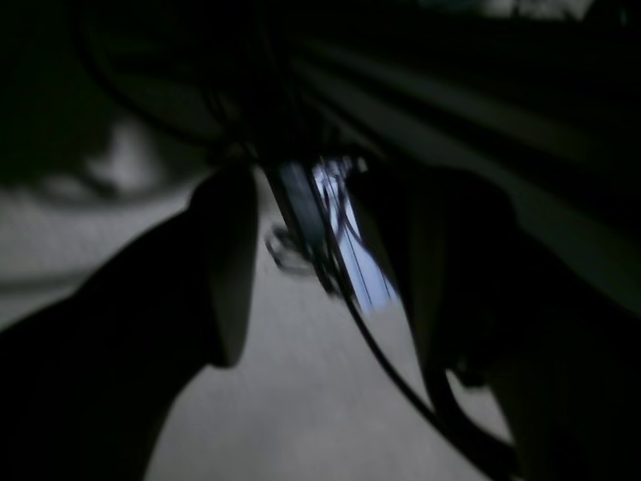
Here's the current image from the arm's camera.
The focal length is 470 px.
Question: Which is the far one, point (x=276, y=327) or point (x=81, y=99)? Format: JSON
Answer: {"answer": "point (x=276, y=327)"}

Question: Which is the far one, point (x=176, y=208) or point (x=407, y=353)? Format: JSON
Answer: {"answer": "point (x=407, y=353)"}

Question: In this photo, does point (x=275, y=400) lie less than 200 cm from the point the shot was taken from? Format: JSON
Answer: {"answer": true}

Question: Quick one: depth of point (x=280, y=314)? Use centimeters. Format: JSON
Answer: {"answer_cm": 77.6}

